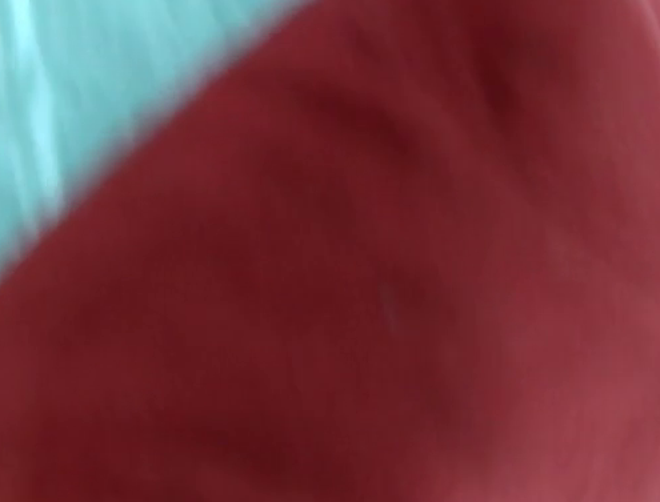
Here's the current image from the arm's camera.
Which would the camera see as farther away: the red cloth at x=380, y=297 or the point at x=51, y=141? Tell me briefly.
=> Farther: the red cloth at x=380, y=297
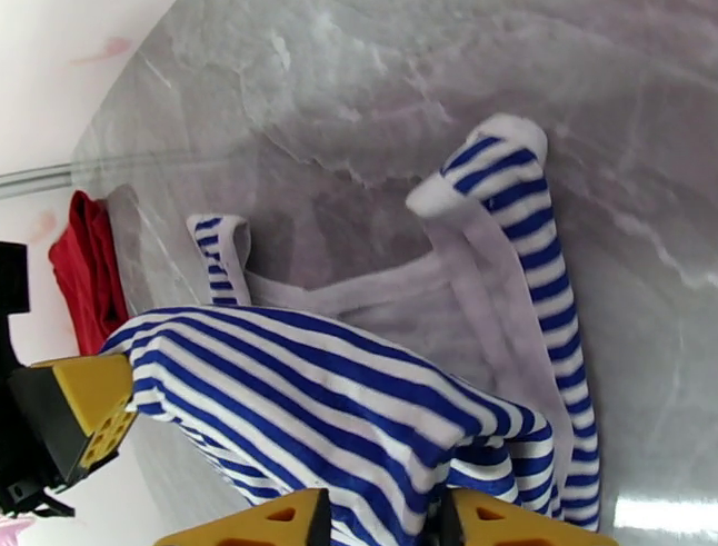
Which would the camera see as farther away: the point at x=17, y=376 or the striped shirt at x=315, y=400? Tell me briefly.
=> Farther: the point at x=17, y=376
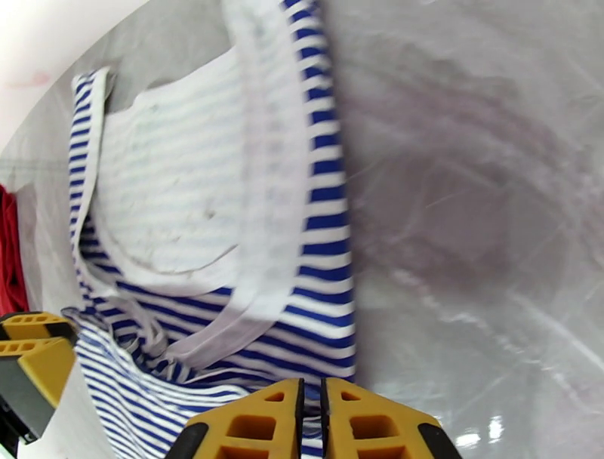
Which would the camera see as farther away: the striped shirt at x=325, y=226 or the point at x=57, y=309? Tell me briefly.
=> Farther: the point at x=57, y=309
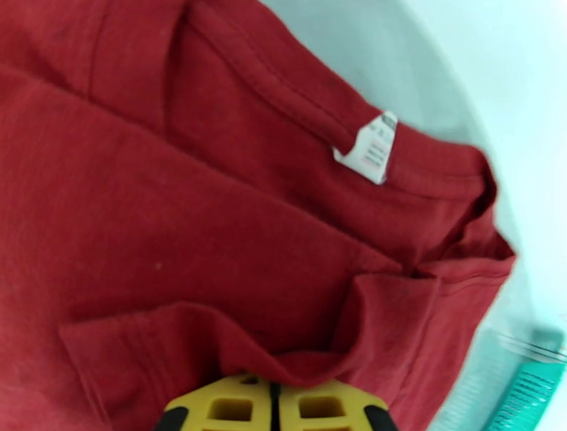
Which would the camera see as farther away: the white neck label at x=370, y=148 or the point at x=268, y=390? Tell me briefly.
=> Farther: the white neck label at x=370, y=148
